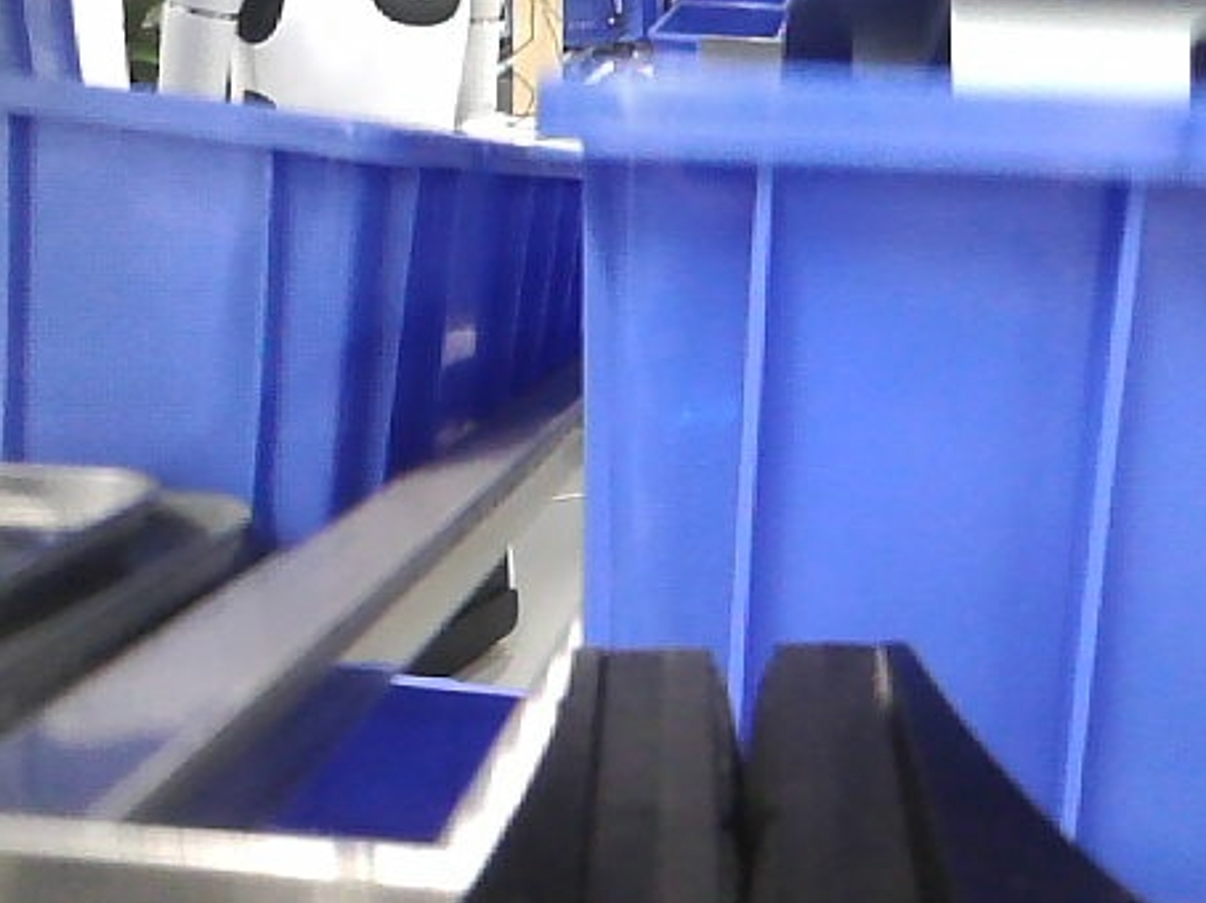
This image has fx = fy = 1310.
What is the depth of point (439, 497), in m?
0.518
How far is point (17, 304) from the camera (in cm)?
50.6
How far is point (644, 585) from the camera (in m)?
0.261
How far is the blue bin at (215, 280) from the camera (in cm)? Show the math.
Real span: about 14.7 cm
Opposite edges: (187, 487), (239, 108)
Span in pixels = sqrt((239 - 187)^2 + (487 - 108)^2) = 383 px
Depth = focal length * real span / span in pixels = 1310 * 14.7 / 383 = 50.3 cm
